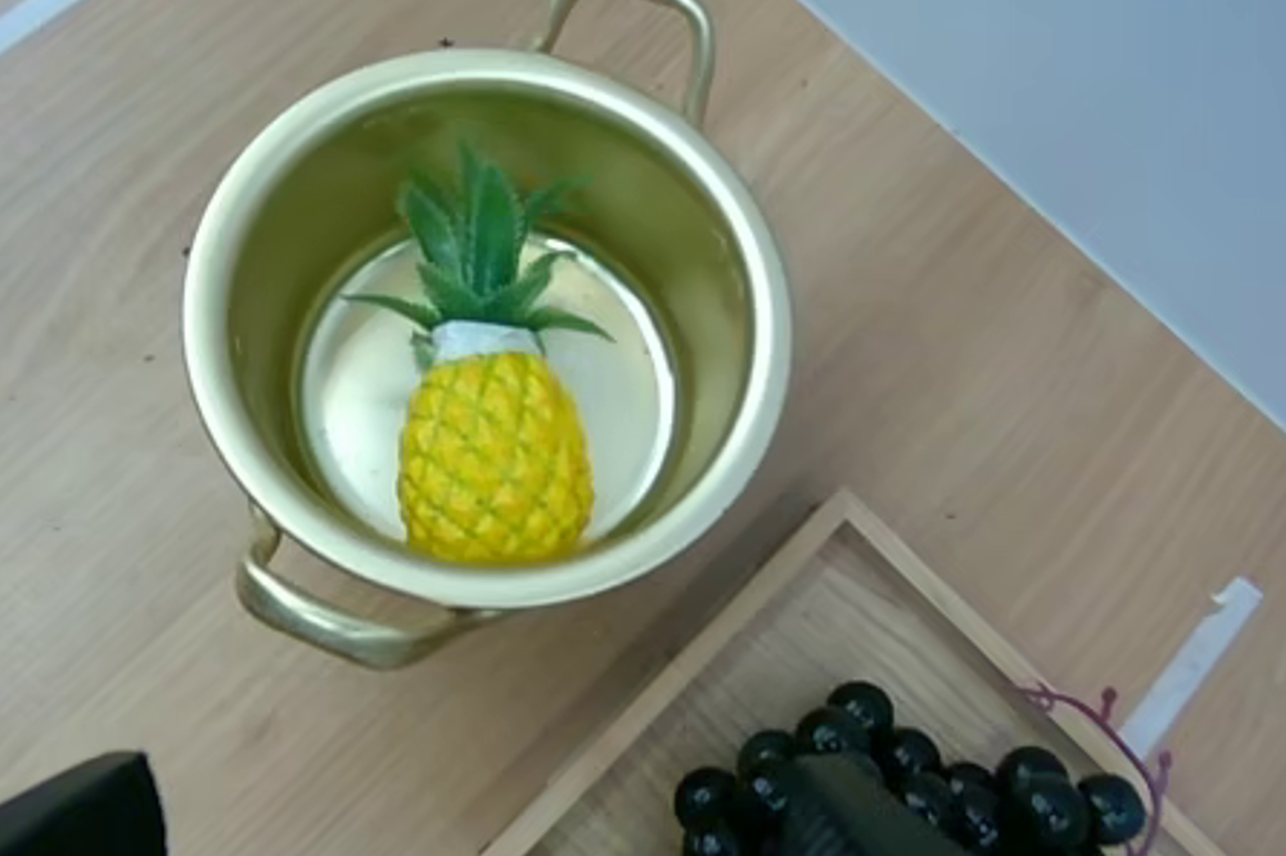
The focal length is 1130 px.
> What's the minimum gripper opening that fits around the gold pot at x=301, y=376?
About 16.3 centimetres.
